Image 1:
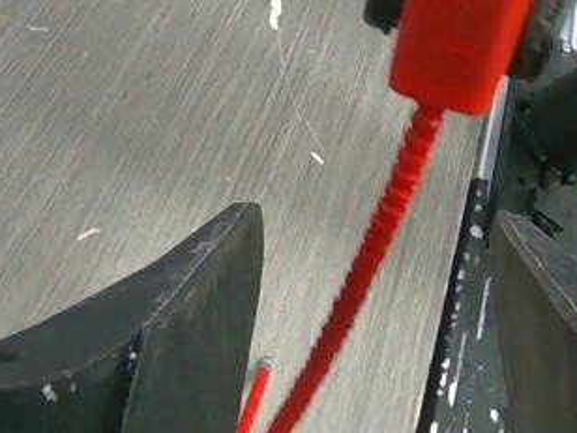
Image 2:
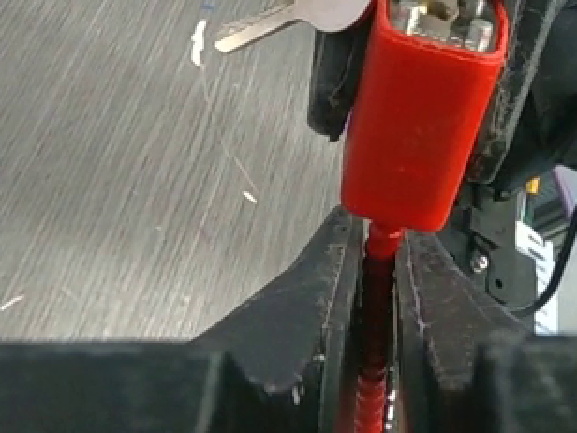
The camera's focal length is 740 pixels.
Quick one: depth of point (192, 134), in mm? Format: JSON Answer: {"answer_mm": 375}
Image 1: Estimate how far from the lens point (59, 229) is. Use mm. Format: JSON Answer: {"answer_mm": 307}
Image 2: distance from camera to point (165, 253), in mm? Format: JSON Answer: {"answer_mm": 343}
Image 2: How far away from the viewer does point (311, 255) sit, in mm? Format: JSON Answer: {"answer_mm": 113}
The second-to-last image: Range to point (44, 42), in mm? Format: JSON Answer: {"answer_mm": 330}
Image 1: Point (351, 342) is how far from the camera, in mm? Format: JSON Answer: {"answer_mm": 356}
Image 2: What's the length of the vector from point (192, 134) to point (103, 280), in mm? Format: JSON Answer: {"answer_mm": 90}
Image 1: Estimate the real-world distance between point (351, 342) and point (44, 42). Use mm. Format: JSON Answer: {"answer_mm": 195}
